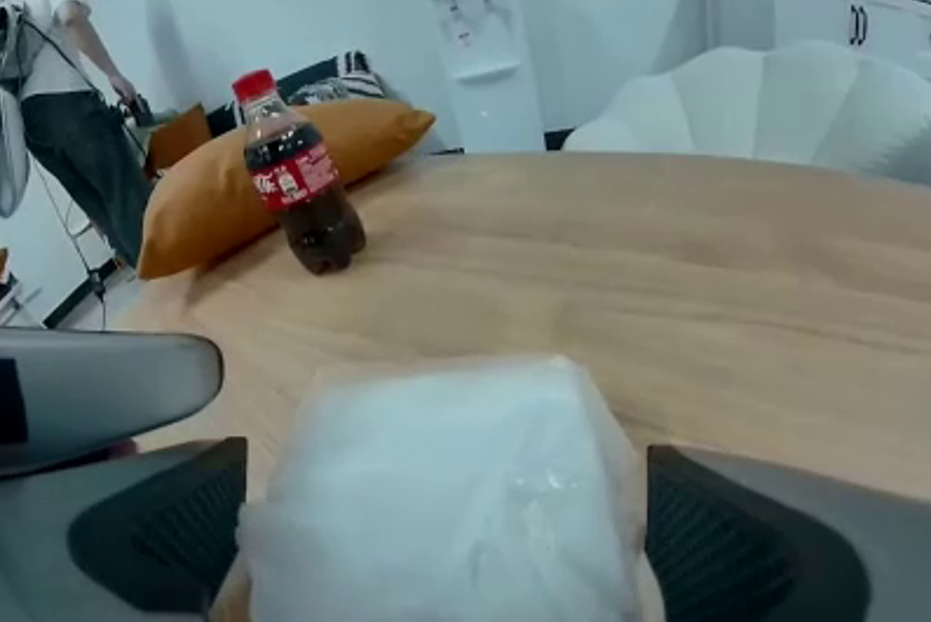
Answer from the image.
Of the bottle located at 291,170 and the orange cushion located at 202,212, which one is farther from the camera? orange cushion
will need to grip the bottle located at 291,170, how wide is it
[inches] 2.1
